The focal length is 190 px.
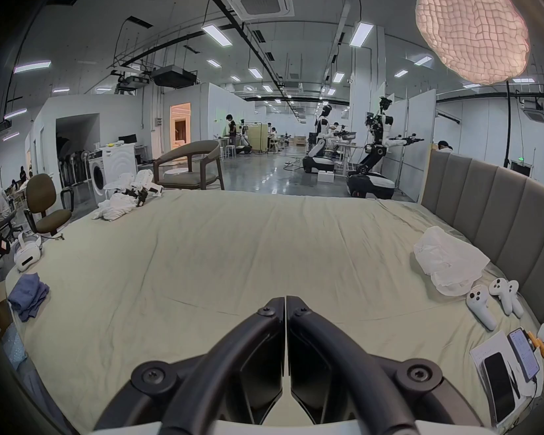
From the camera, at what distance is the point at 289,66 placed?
6.218m

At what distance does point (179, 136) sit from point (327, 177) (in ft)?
21.423

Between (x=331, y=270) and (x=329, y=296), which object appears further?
(x=331, y=270)

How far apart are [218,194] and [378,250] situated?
833 mm

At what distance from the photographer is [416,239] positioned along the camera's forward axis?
0.553 m

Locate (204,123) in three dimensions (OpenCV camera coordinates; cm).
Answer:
(-261.1, -355.8, 629.9)

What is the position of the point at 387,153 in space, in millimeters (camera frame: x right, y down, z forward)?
(2455, -1390, 3343)

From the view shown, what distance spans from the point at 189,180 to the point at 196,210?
2.602 feet

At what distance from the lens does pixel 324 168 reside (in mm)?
3775

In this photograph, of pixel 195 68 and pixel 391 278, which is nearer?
pixel 391 278

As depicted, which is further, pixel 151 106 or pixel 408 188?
pixel 151 106

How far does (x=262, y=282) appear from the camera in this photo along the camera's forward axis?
41.2 cm

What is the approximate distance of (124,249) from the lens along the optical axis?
0.498 m

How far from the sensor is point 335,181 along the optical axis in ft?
11.205

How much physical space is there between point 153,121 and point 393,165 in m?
8.223

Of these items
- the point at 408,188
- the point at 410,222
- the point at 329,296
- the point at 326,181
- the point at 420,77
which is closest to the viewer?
the point at 329,296

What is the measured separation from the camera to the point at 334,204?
0.880 metres

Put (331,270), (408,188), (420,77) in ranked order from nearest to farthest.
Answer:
(331,270), (408,188), (420,77)

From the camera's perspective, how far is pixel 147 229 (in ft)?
2.062

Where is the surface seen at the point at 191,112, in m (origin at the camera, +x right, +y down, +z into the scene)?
(-3.225, -4.067, 6.186)

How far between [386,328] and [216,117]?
308.91 inches

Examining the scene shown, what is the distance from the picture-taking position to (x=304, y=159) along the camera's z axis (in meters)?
4.022

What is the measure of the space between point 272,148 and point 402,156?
5.436 meters
